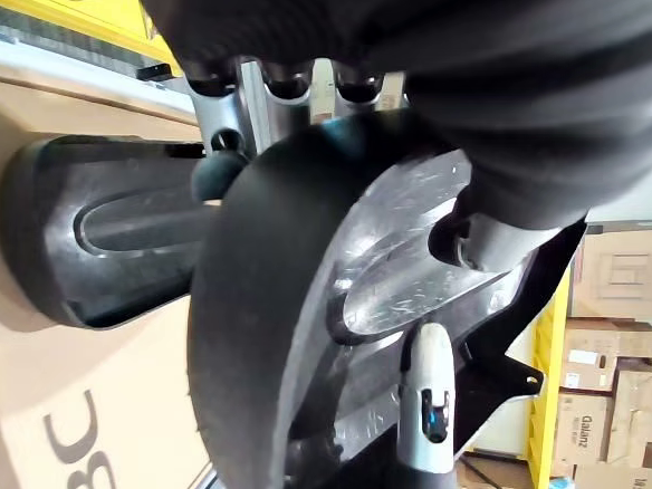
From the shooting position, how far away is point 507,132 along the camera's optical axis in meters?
0.057

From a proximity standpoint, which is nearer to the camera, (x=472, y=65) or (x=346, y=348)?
(x=472, y=65)

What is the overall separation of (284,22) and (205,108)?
0.198ft

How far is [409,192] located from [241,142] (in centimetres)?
6.4

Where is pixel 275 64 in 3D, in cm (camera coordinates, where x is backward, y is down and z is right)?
(-8.9, -4.5, -1.3)

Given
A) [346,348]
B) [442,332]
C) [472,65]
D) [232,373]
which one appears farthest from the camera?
[346,348]

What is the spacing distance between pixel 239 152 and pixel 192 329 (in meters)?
0.064

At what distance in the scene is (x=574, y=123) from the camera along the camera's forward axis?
5.1 cm

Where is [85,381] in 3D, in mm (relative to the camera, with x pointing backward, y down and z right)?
(-291, 117, -205)

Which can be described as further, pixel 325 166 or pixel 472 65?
pixel 325 166

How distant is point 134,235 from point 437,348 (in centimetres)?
29.9

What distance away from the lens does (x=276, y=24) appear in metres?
0.067

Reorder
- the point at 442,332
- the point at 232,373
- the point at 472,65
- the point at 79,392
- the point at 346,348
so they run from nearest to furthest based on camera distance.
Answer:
the point at 472,65
the point at 232,373
the point at 442,332
the point at 346,348
the point at 79,392

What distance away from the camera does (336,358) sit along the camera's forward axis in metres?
0.159

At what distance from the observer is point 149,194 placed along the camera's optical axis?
34.8 cm

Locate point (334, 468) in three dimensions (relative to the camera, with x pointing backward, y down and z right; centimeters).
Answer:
(-16.2, 10.8, 0.4)

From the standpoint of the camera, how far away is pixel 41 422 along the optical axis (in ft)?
0.848

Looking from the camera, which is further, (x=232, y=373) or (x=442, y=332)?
(x=442, y=332)

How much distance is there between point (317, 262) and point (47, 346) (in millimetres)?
294

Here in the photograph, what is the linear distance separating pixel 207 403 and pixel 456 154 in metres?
0.119

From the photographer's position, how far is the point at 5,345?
241mm

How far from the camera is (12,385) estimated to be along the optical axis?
0.796ft

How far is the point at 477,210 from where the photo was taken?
8.1 centimetres
